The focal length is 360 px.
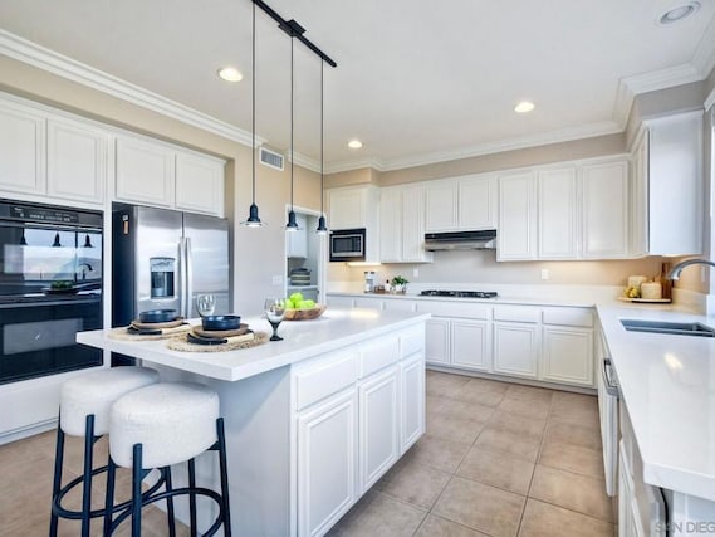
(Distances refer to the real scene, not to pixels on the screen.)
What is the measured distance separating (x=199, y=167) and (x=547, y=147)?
3733 millimetres

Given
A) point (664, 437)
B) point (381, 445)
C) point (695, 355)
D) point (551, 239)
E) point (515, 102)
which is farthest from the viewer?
point (551, 239)

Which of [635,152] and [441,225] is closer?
[635,152]

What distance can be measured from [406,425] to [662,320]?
5.79 ft

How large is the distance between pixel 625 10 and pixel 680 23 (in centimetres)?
41

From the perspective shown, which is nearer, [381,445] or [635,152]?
[381,445]

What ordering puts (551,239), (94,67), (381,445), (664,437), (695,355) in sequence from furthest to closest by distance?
(551,239) > (94,67) > (381,445) > (695,355) > (664,437)

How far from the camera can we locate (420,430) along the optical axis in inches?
97.8

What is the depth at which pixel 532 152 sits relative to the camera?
13.4 feet

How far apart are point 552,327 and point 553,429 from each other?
3.70 feet

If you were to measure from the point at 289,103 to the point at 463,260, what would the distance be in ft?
9.21

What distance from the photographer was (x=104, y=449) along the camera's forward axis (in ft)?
8.19

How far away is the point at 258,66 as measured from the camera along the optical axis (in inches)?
108

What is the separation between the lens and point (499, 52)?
8.24 feet

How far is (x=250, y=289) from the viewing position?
4105mm

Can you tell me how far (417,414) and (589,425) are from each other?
1.48 metres

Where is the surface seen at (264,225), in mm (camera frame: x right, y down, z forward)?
(-1078, -495, 4244)

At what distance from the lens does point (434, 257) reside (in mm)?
4913

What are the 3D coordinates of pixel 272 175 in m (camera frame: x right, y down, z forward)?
(-1.03, -1.13, 4.43)

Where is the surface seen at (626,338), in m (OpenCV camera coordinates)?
(1.22, 0.32, 1.64)

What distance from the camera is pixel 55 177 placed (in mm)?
2733

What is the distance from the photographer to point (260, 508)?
1492 millimetres

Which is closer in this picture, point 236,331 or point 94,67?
point 236,331
